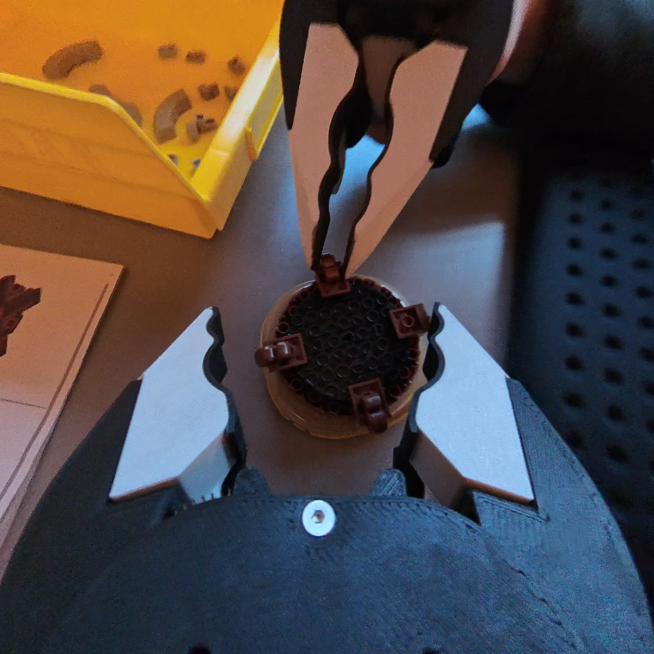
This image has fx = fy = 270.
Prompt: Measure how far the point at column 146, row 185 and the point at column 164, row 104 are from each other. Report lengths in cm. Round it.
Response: Around 13 cm

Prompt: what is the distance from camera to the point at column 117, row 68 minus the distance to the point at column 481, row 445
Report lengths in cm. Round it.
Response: Around 18 cm

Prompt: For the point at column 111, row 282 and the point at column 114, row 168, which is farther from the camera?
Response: The point at column 111, row 282

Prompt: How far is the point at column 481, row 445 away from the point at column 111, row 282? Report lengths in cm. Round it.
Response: Around 22 cm

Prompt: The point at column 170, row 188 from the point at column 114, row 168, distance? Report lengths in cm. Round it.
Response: Around 3 cm

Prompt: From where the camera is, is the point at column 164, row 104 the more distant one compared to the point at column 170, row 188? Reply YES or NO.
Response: YES

